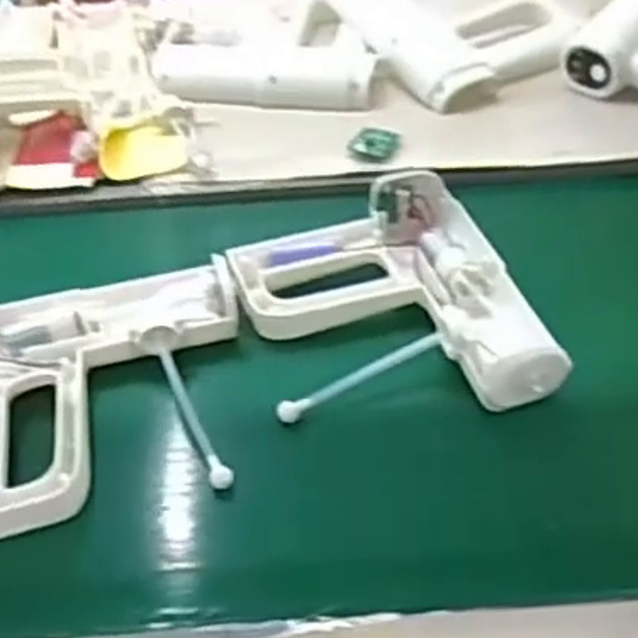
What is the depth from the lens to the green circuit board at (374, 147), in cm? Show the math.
Edges: (348, 144), (401, 144)
Real size across the view ≈ 4.6 cm
Size in the image = 401 − 348 = 53 px
Focal length ≈ 950 px
Distance = focal length × real size ÷ size in the image = 950 × 4.6 ÷ 53 = 82.5 cm
